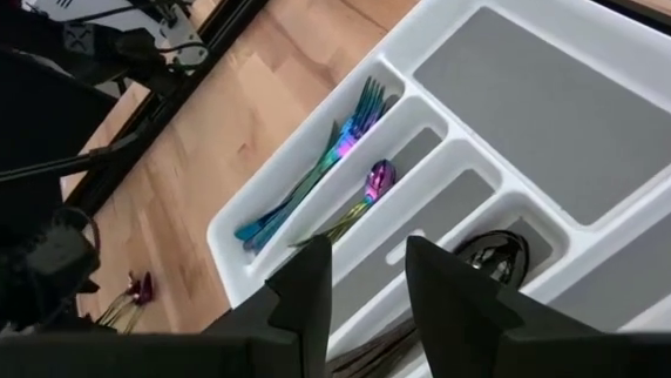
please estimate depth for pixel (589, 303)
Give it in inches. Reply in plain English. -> Pixel (589, 303) is at a depth of 10.1 inches.
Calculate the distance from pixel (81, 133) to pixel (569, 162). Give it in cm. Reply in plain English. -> Pixel (569, 162) lies at a distance from pixel (81, 133) of about 166.9 centimeters.
